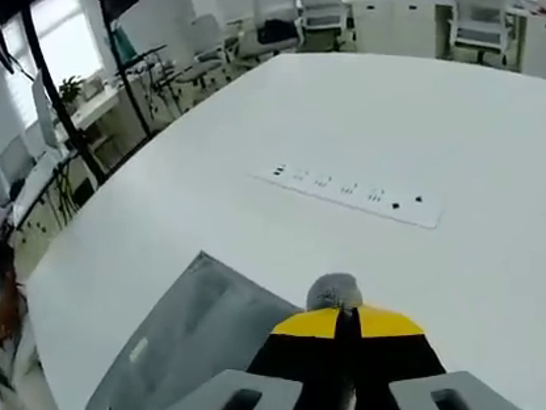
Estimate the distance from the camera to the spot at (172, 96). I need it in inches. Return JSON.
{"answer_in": 121.7}
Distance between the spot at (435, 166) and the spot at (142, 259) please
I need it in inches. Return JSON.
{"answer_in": 19.3}
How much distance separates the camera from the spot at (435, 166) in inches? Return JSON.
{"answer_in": 14.3}
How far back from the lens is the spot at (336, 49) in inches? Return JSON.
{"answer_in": 107.3}
